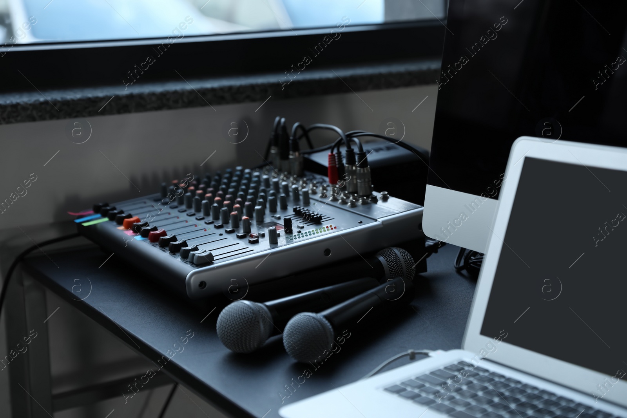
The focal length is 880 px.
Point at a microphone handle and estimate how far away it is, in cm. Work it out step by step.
Pixel: (315, 300)
Opposite edges: (271, 315), (377, 280)
Span in pixels = √((377 − 271)² + (315 − 280)²) = 112 px
Physical span ≈ 10.4 cm
Distance = focal length × physical span / span in pixels = 880 × 10.4 / 112 = 81.7 cm
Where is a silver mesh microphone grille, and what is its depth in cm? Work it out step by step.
Pixel: (244, 326)
Opposite edges: (218, 337), (269, 314)
Span in pixels = √((269 − 218)² + (337 − 314)²) = 56 px
Physical span ≈ 4.9 cm
Distance = focal length × physical span / span in pixels = 880 × 4.9 / 56 = 77.0 cm
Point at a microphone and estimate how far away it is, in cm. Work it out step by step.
Pixel: (277, 313)
Opposite edges: (218, 336), (376, 279)
Span in pixels = √((376 − 218)² + (336 − 279)²) = 168 px
Physical span ≈ 14.9 cm
Distance = focal length × physical span / span in pixels = 880 × 14.9 / 168 = 78.0 cm
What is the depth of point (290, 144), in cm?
114.8
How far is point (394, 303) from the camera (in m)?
0.85
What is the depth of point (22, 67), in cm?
115.7
